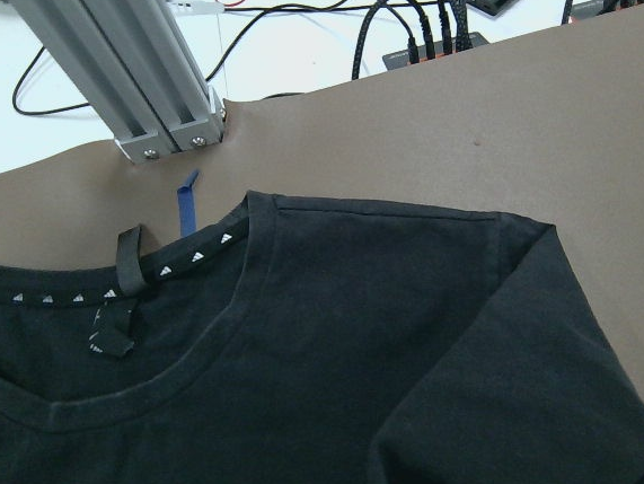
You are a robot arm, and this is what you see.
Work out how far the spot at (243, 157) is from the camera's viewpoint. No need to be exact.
It's 0.34 m away.
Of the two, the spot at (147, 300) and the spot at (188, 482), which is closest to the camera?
The spot at (188, 482) is closest.
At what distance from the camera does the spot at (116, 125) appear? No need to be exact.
Looks like 0.32 m.
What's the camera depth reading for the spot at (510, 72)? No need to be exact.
I'd estimate 0.34 m.
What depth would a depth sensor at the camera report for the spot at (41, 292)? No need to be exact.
That's 0.32 m.
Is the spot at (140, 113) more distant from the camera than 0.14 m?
yes
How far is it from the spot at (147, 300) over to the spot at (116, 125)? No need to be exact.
Best guess: 0.11 m.
